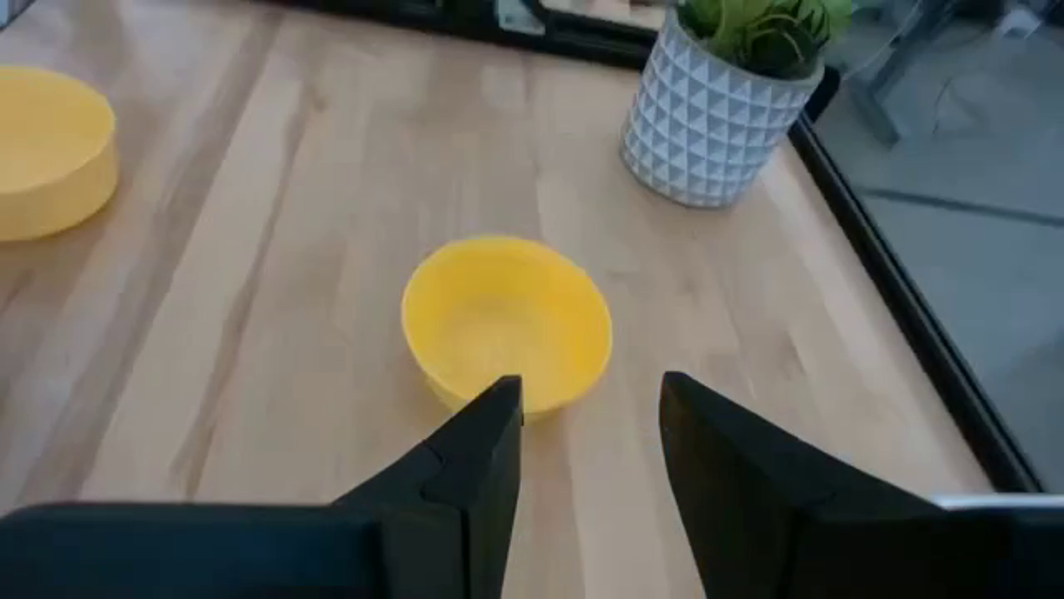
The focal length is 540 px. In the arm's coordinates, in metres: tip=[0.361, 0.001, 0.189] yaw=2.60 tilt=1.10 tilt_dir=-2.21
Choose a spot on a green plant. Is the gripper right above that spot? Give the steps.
Green plant: at (722, 100)
Spot straight below the gripper: below the image
Offset right in the image ≈ 0.144 m
Offset up in the image ≈ 0.318 m
Image right, in the arm's axes = (cos(yaw), sin(yaw)) = (cos(2.60), sin(2.60)) = (-0.857, 0.516)
Image up, in the arm's axes = (-sin(yaw), cos(yaw)) = (-0.516, -0.857)
Move = offset right * image right + offset up * image up = 0.144 * (-0.857, 0.516) + 0.318 * (-0.516, -0.857) = (-0.287, -0.198) m
New position = tip + move = (0.361, 0.001) + (-0.287, -0.198) = (0.074, -0.197) m
Length of the move = sqrt((-0.287)^2 + (-0.198)^2) = 0.349 m
Lined up (within 0.02 m)? 0.349 >= 0.02, so no
